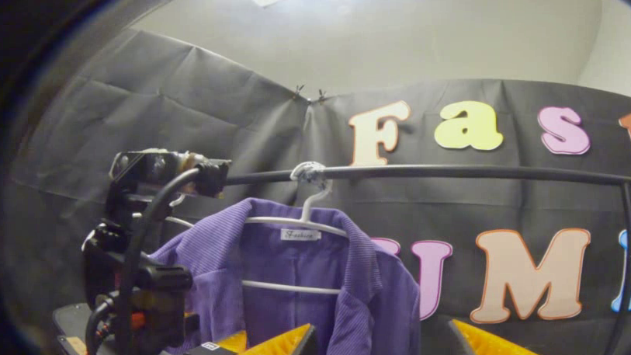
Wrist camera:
Question: From where the camera sits, does the surface at (240, 237) lie nearer than the surface at (410, 200)?
Answer: yes

Question: What is the distance between the surface at (399, 279) and the surface at (244, 262), measured point to point, in metres? Leave out the unit.
Answer: 0.223

Question: Report the depth value at the surface at (550, 171). [metres] Leave out the unit.
Answer: 0.196

Question: For this image, determine the depth of the surface at (399, 279). [metres] Leave out the unit.
Answer: 0.320

Question: Estimate the camera's range to the surface at (331, 80). [metres] Leave out the unit.
Answer: 1.331

Question: I'm trying to figure out how much farther back the surface at (234, 168) is than the surface at (244, 262). Any idea, in metres? Leave out the unit.
Answer: 0.569

